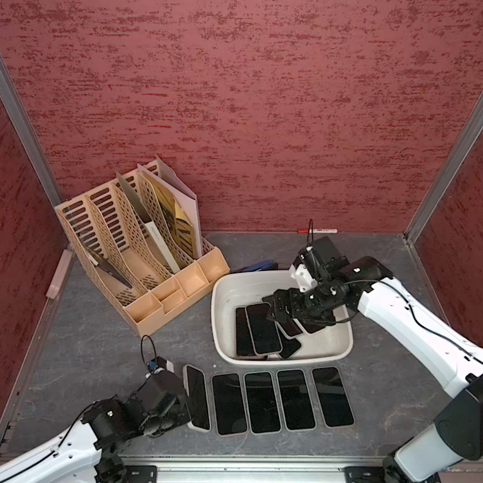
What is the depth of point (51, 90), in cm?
89.1
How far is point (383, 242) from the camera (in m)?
1.221
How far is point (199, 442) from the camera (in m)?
0.815
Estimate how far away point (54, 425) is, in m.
0.836
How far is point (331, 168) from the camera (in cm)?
106.8
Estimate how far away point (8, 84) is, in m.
0.856
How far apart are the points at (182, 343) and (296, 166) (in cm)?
61.7
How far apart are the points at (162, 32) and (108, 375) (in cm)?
82.8
